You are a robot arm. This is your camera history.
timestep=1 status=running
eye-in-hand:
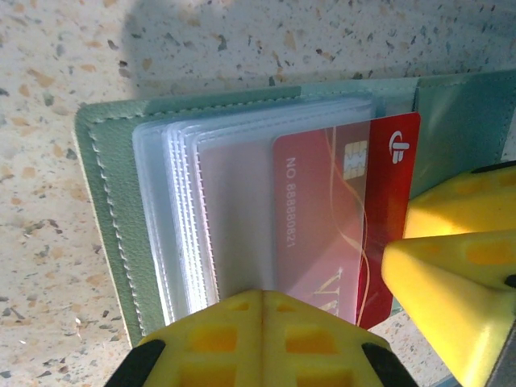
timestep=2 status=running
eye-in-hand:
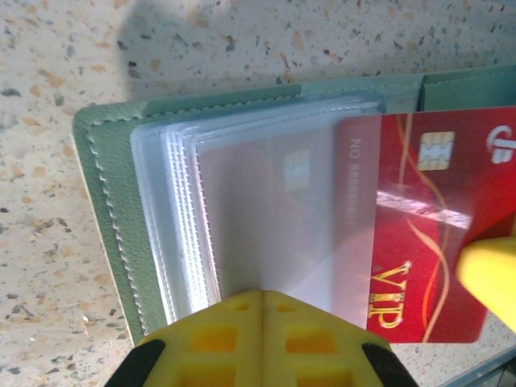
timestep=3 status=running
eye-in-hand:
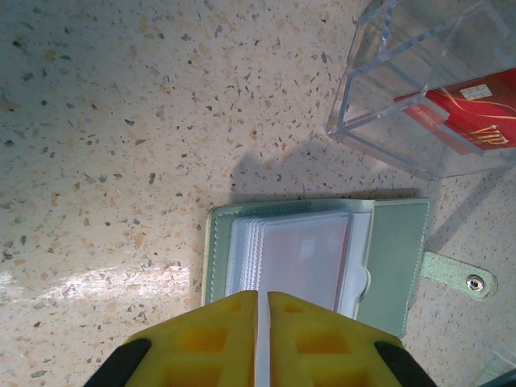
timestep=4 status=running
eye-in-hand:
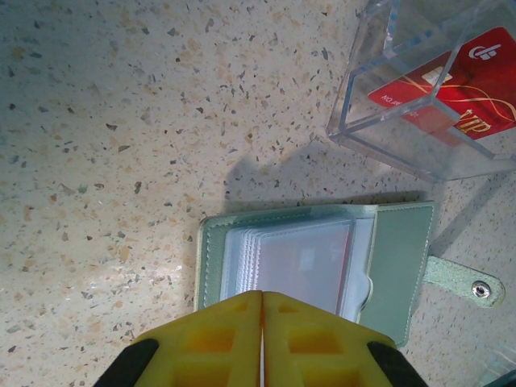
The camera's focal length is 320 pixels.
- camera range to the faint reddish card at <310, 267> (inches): 5.7
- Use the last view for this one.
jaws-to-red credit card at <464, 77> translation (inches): 3.3 right, 2.2 up, 2.9 forward
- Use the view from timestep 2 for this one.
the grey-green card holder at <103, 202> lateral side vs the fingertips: left
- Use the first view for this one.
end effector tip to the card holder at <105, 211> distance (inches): 2.0
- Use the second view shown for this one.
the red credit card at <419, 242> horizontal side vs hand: right
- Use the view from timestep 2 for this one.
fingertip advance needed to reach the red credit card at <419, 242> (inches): 0.6
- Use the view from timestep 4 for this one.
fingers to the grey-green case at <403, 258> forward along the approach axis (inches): 3.4
